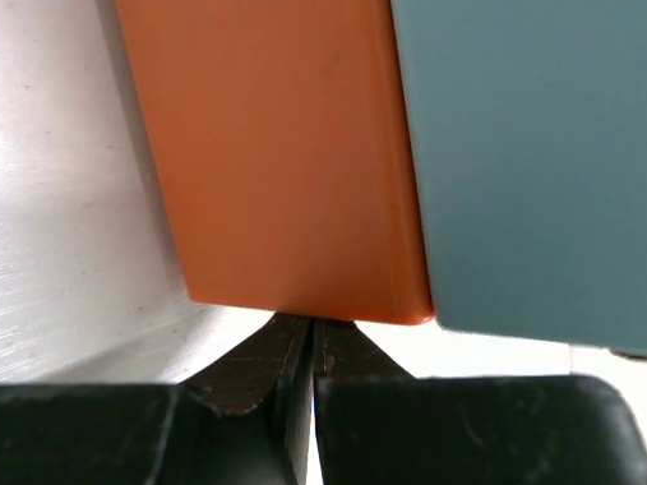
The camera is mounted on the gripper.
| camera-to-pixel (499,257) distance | 8 centimetres |
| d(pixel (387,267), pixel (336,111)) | 3 centimetres |
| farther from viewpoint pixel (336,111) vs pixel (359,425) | pixel (336,111) |
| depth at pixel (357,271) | 10 centimetres |
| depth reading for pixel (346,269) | 10 centimetres |
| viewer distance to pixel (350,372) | 8 centimetres |
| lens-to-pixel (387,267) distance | 9 centimetres |
